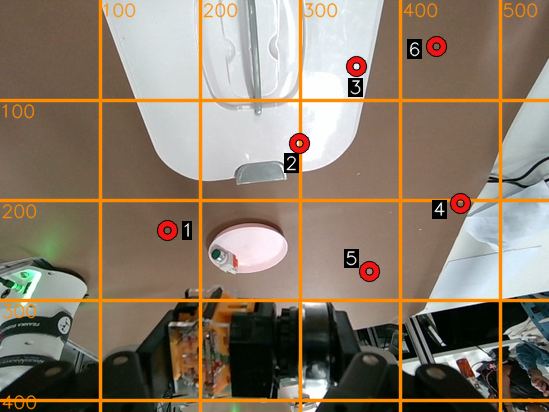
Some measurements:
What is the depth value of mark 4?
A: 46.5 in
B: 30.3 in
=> B
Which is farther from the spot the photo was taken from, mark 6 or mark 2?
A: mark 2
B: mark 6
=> B
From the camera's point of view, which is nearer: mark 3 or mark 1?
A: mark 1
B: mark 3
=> B
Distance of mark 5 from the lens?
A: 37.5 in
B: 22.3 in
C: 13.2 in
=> A
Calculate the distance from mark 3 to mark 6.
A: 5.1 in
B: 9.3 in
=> B
